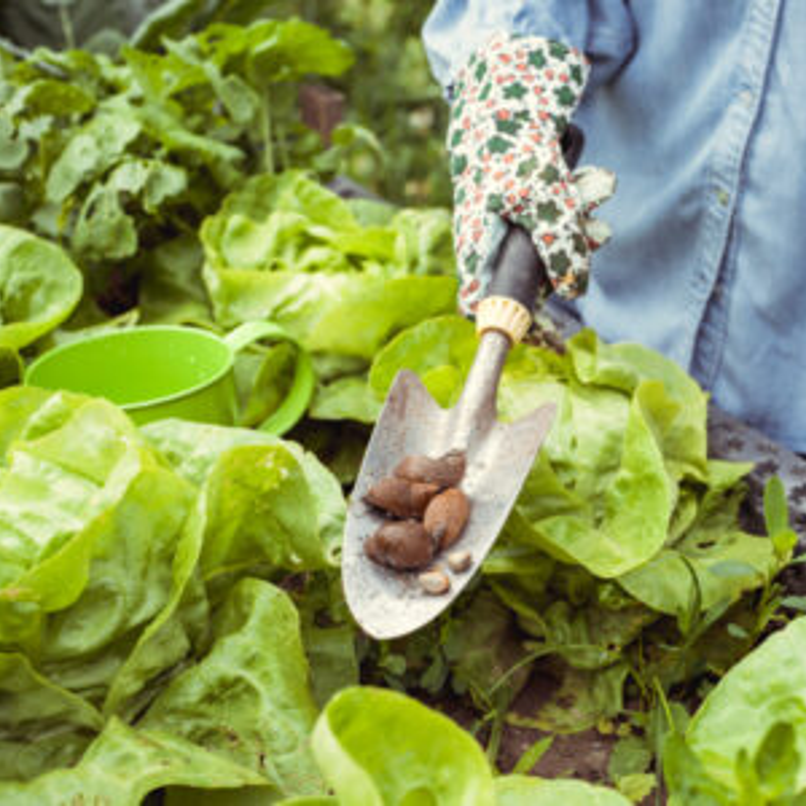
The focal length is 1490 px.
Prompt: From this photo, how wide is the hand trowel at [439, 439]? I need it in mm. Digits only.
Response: 82

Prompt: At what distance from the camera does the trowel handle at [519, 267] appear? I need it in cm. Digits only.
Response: 83.8

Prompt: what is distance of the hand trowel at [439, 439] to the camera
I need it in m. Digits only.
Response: 0.796

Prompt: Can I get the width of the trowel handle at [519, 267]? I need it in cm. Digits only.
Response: 2.8

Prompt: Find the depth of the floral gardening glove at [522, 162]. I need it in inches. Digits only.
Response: 34.0

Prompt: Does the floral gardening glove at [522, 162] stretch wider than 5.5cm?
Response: yes

